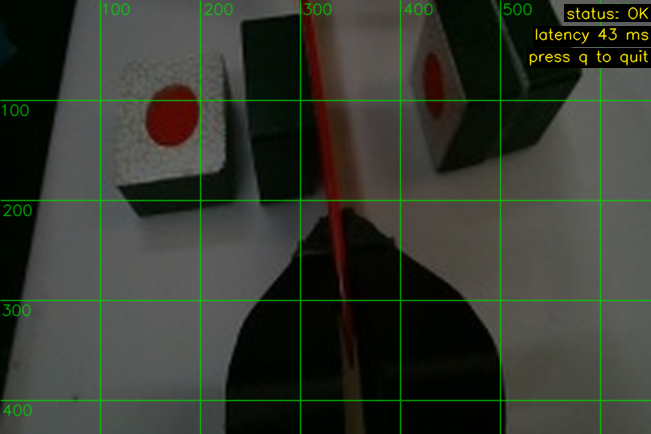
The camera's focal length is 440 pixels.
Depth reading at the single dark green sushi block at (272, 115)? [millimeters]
125
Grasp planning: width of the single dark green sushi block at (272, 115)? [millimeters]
18
